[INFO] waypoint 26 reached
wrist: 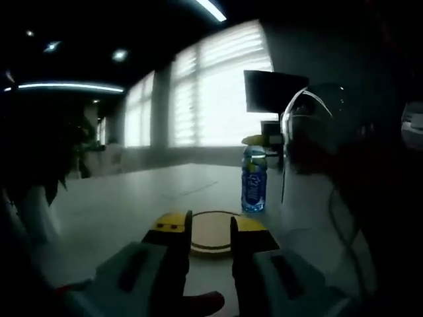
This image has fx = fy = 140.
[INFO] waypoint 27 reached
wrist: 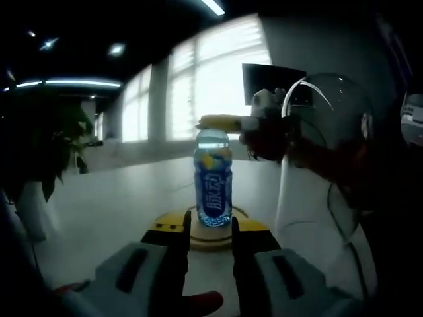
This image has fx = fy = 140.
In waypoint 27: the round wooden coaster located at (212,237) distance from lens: 21 cm.
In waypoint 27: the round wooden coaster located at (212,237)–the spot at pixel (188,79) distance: 221 cm.
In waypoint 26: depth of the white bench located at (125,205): 37 cm.
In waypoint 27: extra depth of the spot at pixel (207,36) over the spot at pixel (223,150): 148 cm.
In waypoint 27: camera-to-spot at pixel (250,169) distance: 78 cm.
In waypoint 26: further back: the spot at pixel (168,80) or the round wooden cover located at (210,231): The spot at pixel (168,80).
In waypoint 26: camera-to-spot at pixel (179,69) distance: 217 cm.
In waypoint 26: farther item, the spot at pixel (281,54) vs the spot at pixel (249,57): The spot at pixel (249,57).
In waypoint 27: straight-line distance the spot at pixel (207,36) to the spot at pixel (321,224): 259 cm.
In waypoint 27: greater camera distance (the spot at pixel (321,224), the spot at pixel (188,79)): The spot at pixel (188,79).
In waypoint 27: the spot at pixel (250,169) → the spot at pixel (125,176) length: 70 cm.
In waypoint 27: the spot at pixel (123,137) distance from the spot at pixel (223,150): 411 cm.
